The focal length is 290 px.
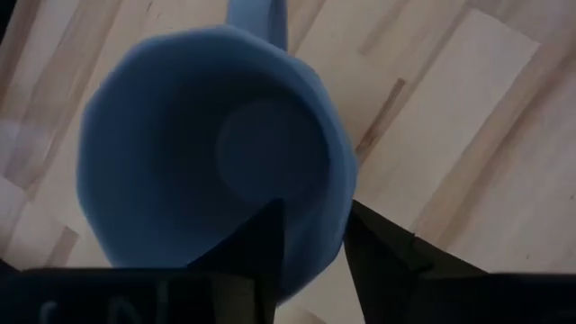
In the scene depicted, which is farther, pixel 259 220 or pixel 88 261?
pixel 88 261

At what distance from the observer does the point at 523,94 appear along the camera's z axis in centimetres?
15.7

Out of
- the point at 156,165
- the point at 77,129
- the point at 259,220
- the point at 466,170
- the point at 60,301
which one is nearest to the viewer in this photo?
the point at 60,301

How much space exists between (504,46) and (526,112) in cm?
3.8

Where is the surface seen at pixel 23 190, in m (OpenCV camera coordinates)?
(-0.185, 0.017, 0.200)

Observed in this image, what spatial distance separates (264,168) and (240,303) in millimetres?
131

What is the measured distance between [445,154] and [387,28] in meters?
0.078

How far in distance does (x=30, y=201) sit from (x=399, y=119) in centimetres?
25.1

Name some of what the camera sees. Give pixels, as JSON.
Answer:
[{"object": "handle", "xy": [256, 13]}]

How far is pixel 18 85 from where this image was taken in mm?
192

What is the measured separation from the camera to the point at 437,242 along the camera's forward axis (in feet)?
0.563

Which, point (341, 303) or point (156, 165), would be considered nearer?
point (156, 165)

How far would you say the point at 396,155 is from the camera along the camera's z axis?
0.555ft

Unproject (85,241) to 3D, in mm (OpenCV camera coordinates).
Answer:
(-141, 53, 199)

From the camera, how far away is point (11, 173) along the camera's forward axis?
7.90 inches

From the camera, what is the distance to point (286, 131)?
0.172m

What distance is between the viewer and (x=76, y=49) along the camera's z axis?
0.184 m

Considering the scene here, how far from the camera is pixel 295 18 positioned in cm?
16.7
